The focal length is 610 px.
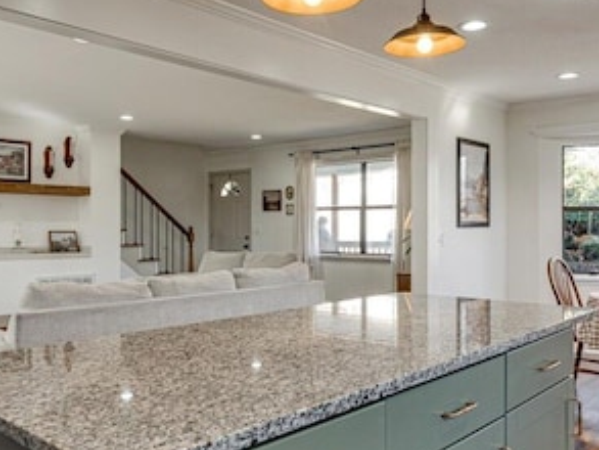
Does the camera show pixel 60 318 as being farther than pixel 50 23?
Yes

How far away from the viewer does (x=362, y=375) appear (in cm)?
139

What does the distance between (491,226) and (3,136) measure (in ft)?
17.6

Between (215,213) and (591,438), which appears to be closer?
(591,438)

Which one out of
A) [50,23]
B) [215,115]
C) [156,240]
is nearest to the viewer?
[50,23]

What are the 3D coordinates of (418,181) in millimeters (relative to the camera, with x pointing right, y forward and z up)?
(1046, 5315, 384)

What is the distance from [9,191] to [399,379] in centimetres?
634

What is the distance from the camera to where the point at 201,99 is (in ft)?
19.6

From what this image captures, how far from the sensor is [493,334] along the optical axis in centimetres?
188

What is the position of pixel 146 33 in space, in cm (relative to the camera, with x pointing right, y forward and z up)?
(-78, 314, 98)

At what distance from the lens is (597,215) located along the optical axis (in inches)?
239

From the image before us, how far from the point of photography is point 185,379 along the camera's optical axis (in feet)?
4.59

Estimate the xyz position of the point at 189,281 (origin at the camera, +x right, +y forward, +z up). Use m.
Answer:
(-0.74, 4.12, -0.38)

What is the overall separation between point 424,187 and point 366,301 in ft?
8.99

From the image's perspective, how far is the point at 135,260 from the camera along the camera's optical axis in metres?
8.39

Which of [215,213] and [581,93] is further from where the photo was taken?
[215,213]

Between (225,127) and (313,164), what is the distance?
133 centimetres

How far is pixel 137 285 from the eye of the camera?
3.77m

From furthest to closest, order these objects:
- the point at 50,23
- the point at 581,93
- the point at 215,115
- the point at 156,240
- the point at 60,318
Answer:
the point at 156,240, the point at 215,115, the point at 581,93, the point at 60,318, the point at 50,23

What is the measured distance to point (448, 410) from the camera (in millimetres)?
1535

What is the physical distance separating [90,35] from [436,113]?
3327 millimetres

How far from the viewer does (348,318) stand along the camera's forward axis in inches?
89.5

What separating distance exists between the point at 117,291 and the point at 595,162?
4874 millimetres
